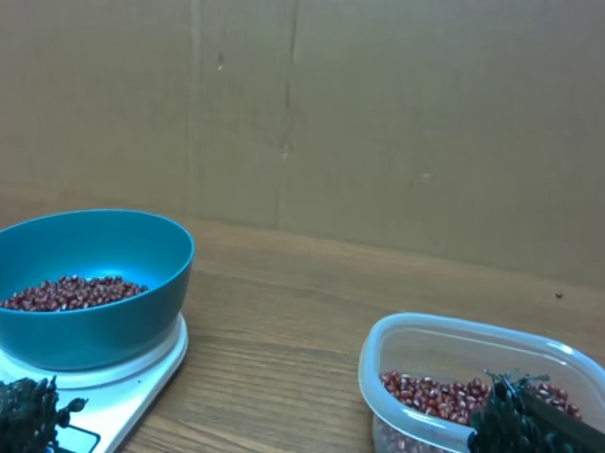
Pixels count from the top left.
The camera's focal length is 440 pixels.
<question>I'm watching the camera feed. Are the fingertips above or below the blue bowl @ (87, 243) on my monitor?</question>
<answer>In the image, the fingertips are below the blue bowl @ (87, 243).</answer>
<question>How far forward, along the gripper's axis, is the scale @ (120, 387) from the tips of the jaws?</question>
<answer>174 mm from the fingertips.</answer>
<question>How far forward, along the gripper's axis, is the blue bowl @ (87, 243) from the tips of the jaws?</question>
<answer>297 mm from the fingertips.</answer>
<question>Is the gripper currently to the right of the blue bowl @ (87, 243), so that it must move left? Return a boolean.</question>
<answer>True</answer>
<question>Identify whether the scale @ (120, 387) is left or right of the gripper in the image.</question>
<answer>That's left.</answer>
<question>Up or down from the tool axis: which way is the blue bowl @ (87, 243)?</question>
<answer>The gripper should go down.</answer>
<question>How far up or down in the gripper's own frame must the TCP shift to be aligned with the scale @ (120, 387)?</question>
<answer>The gripper should go 157 mm down.</answer>
